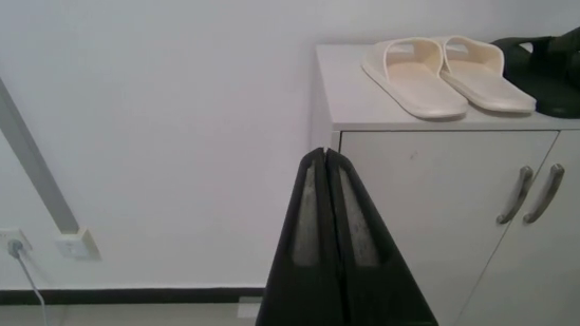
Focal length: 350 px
What is the distance between the camera and pixel [463, 91]?
0.444 m.

Is the cabinet near [435, 192] nearer than 1.1 m to the camera or not? Write 1 for yes and 0 for no.
1

distance from camera to pixel [207, 57]?
0.674 m.

Estimate depth: pixel [145, 40].
0.652 m.

Give me the range from the camera to pixel [115, 132].
0.756 m.

From where the camera sits, does pixel [260, 102] lie nearer than pixel [224, 194]? Write 1 for yes and 0 for no.
1

How much distance separates the camera from pixel [229, 294]?
1.072 m.

